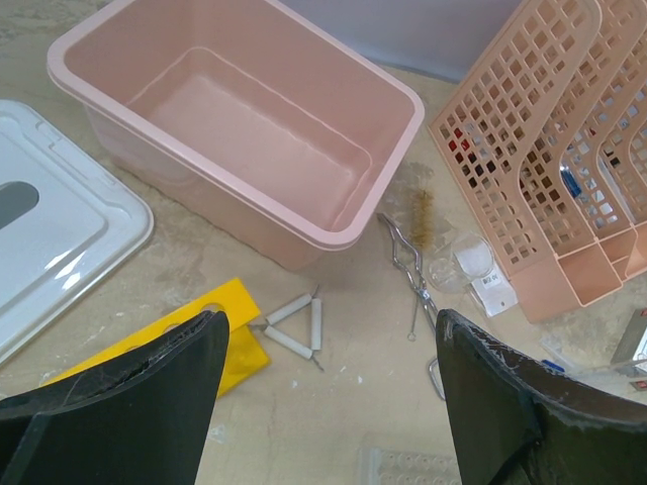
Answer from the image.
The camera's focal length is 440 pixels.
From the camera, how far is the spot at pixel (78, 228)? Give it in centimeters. 43.4 cm
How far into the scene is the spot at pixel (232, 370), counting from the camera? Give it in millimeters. 420 mm
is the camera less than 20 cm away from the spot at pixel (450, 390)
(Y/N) Y
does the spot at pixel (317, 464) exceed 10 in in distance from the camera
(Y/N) Y
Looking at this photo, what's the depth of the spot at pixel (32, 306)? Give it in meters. 0.397 m
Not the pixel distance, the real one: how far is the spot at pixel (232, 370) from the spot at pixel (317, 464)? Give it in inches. 4.9 in
